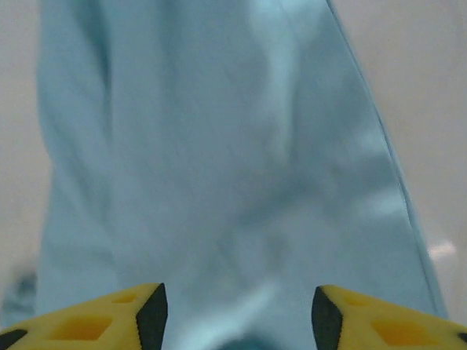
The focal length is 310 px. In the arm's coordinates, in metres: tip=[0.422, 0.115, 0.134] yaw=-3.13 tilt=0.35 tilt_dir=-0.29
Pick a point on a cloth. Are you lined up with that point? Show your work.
Cloth: pixel (227, 173)
Going straight down, the gripper lands at: (299, 179)
Offset right in the picture ≈ -0.049 m
Offset up in the picture ≈ -0.001 m
Picture right, in the arm's axes = (cos(yaw), sin(yaw)) = (cos(-3.13), sin(-3.13)) = (-1.000, -0.012)
Picture up, in the arm's axes = (-sin(yaw), cos(yaw)) = (0.012, -1.000)
Move = offset right × picture right + offset up × picture up = -0.049 × (-1.000, -0.012) + (-0.001) × (0.012, -1.000) = (0.049, 0.002) m
Goal = tip + move = (0.422, 0.115) + (0.049, 0.002) = (0.471, 0.117) m
Distance to move = √(0.049² + 0.002²) = 0.049 m
Lined up (within 0.02 m)? 0.049 ≥ 0.02, so no
